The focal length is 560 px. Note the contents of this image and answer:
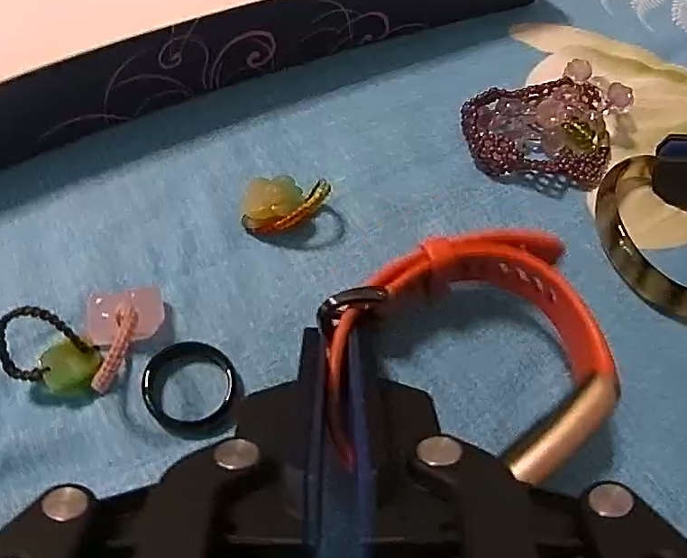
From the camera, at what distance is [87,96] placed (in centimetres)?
14.7

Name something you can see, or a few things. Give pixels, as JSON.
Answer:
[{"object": "orange watch band", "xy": [506, 279]}]

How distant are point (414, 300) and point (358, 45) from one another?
0.354ft

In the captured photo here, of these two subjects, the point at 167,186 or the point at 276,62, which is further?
the point at 276,62

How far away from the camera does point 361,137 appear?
0.174 metres

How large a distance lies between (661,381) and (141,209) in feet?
0.513

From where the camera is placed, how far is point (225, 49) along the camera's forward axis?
0.164 metres

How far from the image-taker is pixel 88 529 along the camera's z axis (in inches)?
2.57

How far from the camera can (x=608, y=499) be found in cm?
7.0

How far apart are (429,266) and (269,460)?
6.4cm

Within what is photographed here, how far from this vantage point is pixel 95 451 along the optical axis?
113 mm

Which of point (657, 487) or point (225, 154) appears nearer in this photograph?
point (657, 487)

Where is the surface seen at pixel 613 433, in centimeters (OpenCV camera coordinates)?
(7.1, 4.3, 13.1)

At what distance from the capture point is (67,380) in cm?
11.4

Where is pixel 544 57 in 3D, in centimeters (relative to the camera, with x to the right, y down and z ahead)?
(8.7, -9.2, 21.2)

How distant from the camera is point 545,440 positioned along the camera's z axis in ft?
0.345

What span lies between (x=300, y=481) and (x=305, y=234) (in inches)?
3.30

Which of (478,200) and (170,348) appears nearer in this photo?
(170,348)
